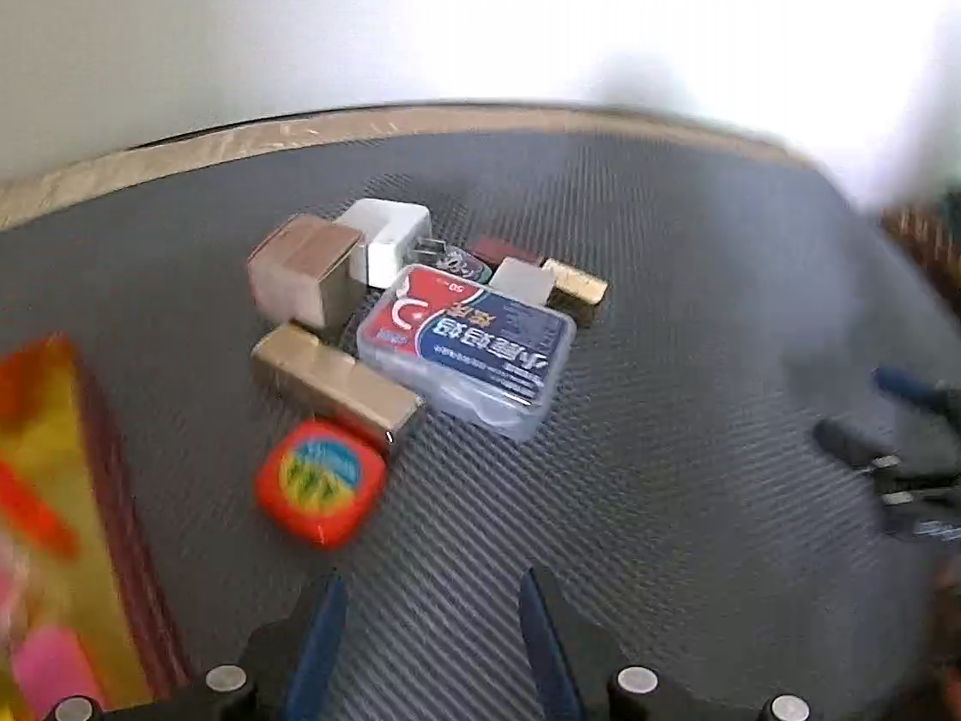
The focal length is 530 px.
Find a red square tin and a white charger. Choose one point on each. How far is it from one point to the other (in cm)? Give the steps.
Red square tin: at (322, 482), depth ≈ 20.9 cm
White charger: at (389, 236), depth ≈ 26.5 cm
Offset across the image ≈ 12.6 cm
Depth offset = 26.5 - 20.9 = 5.6 cm
Total distance = sqrt(offset across the image^2 + depth offset^2) = sqrt(12.6^2 + 5.6^2) = 13.8 cm
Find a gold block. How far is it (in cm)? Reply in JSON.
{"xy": [577, 287], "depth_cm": 27.2}
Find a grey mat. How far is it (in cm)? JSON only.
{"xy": [655, 403], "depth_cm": 26.5}
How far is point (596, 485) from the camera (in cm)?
23.7
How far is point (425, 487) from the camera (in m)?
0.230
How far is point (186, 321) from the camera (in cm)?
27.3
